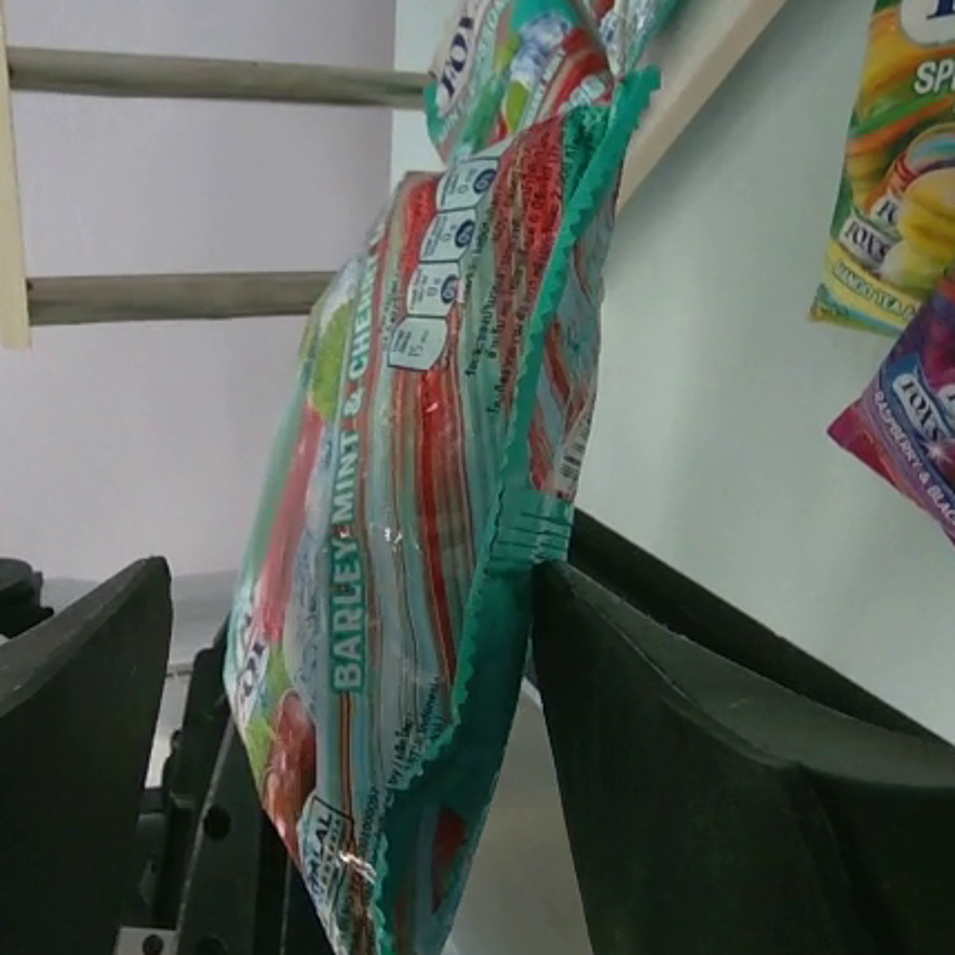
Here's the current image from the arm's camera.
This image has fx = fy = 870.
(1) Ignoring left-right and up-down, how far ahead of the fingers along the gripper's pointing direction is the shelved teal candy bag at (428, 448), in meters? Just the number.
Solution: 0.010
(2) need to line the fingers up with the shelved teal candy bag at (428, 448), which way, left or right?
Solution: right
